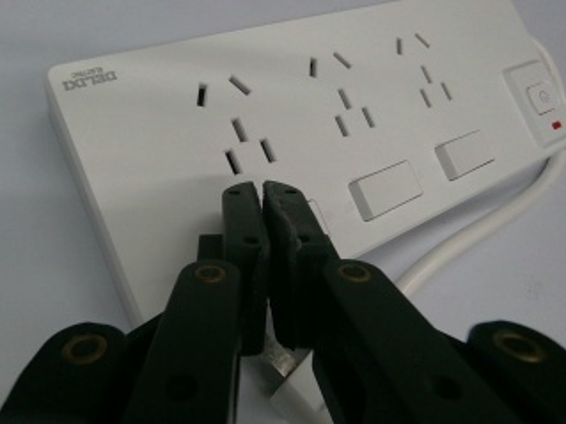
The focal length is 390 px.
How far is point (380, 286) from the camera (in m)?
0.068
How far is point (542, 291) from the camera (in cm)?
17.9
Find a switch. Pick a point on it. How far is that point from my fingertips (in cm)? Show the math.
Where the fingertips would meet: at (267, 220), depth ≈ 11.2 cm
Switch: at (387, 188), depth ≈ 13.2 cm
Forward = object depth - fingertip depth = 13.2 - 11.2 = 2.0 cm
Right of the fingertips ≈ 4.3 cm
Down from the fingertips ≈ -1.0 cm
Distance = √(forward² + right² + down²) = √(2.0² + 4.3² + (-1.0)²) = 4.8 cm
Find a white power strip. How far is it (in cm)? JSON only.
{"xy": [387, 105], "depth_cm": 14.2}
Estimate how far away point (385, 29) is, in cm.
15.1
